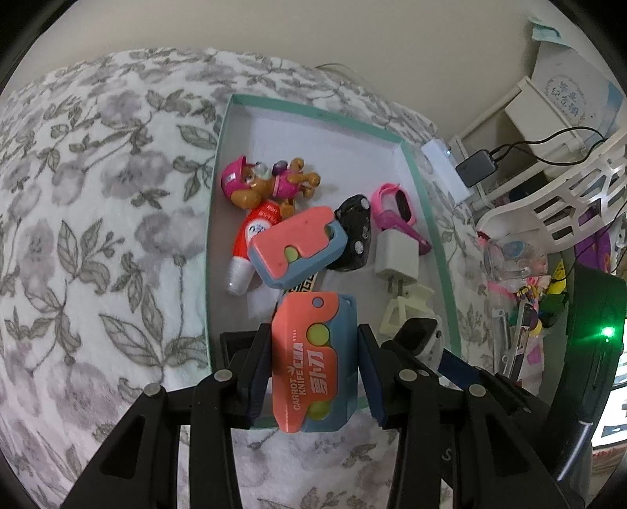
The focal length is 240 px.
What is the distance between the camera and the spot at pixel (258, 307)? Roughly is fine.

~7 inches.

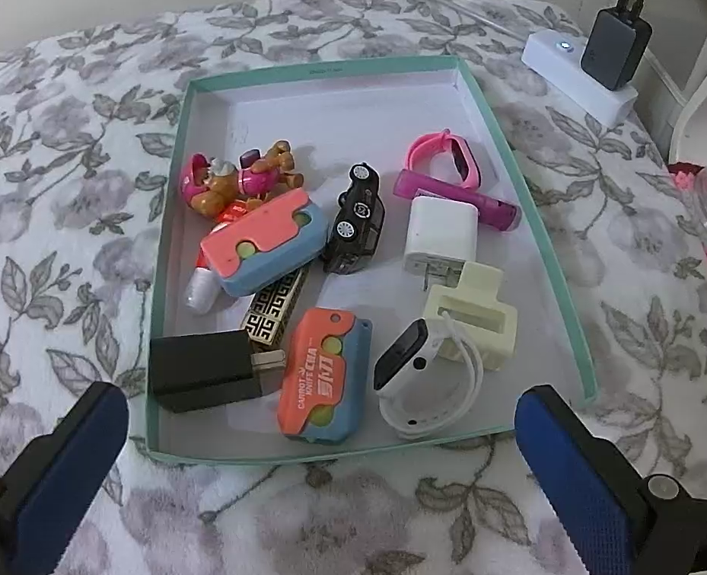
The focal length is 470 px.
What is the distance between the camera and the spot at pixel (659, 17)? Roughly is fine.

~19 inches.

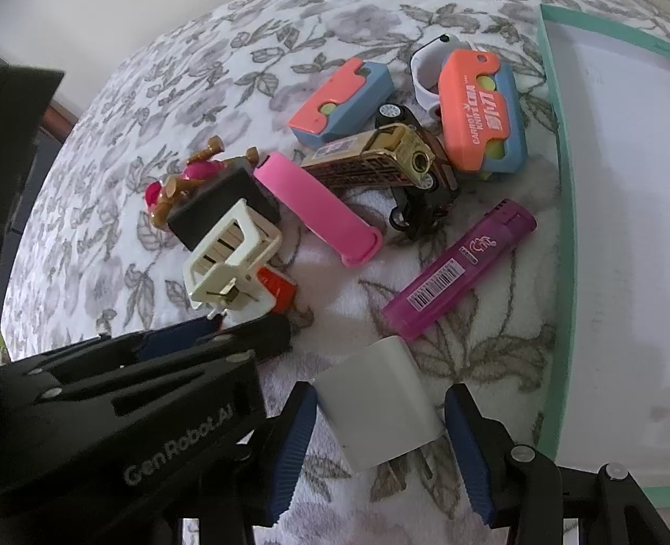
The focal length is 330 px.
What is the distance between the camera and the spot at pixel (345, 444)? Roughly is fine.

~5 inches.

